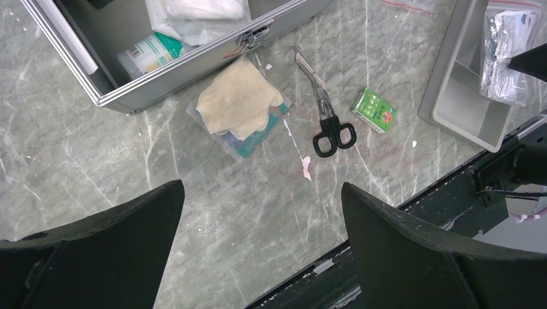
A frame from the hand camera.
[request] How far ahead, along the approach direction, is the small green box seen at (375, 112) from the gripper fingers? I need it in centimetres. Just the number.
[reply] 19
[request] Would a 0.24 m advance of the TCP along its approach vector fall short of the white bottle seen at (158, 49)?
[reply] No
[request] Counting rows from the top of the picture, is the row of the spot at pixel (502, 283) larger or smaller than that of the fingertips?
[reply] Larger
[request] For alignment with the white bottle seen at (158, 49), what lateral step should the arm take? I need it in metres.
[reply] left: 0.10
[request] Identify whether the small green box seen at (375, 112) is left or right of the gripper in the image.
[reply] right
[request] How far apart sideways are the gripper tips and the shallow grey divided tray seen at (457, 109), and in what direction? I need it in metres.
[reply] right: 0.29
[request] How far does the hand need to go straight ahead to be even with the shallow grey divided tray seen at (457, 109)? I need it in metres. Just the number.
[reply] 0.25
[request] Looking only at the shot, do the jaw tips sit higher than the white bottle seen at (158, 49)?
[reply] No
